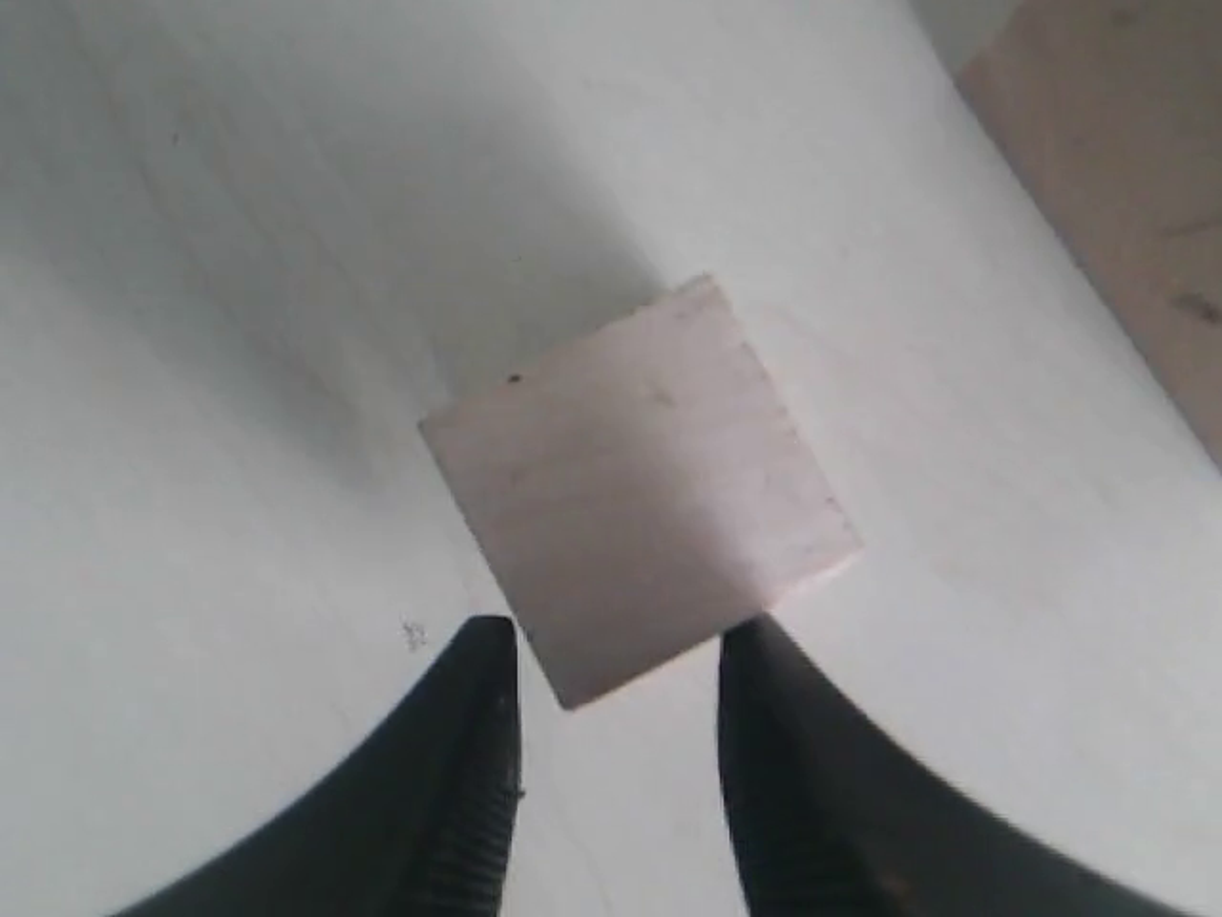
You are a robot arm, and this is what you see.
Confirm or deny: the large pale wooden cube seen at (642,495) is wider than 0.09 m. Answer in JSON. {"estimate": false}
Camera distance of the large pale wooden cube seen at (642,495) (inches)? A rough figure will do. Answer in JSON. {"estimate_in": 4}
